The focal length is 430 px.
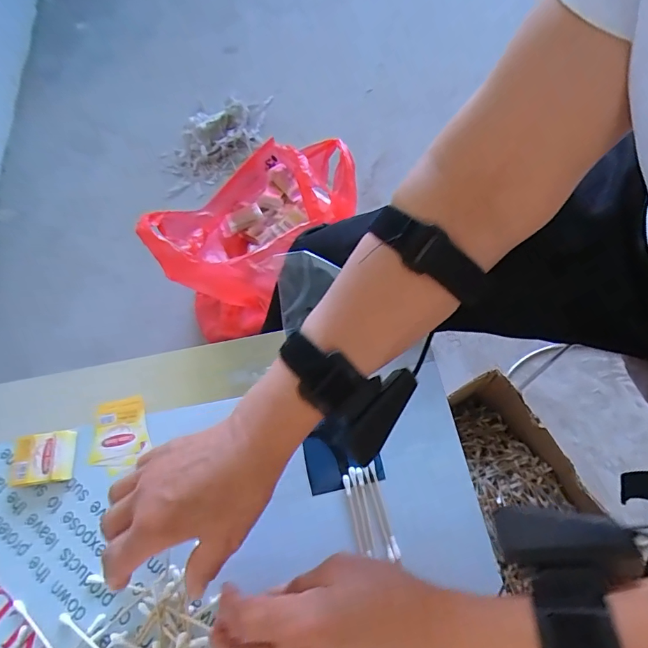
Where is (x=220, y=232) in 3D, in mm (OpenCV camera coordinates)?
(-215, -191, 894)

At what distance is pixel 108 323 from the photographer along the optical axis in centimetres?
115.6

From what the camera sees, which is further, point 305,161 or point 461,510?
point 305,161

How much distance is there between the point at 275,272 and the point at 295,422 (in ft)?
1.64

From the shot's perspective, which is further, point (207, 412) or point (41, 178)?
point (41, 178)

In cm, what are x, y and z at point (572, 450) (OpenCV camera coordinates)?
(44.1, 22.5, 76.6)

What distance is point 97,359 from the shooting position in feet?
3.74

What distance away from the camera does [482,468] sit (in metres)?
0.68

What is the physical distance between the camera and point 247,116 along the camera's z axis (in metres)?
1.18

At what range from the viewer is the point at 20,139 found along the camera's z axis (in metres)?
1.26

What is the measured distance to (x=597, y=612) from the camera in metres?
0.21

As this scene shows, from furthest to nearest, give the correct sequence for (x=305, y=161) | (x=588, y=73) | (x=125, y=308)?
1. (x=125, y=308)
2. (x=305, y=161)
3. (x=588, y=73)

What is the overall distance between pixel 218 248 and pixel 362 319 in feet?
2.24

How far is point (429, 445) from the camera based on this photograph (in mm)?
347

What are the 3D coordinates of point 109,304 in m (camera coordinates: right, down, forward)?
(-0.572, -0.051, 1.152)

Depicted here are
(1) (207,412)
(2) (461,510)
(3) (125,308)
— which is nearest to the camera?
(2) (461,510)

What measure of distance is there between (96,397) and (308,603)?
25.8 cm

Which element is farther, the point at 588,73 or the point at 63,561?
the point at 63,561

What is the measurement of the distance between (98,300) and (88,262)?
105mm

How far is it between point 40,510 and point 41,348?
86.4 centimetres

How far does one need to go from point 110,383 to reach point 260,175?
2.196ft

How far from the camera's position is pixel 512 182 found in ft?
0.77

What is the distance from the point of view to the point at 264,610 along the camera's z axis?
0.818 feet
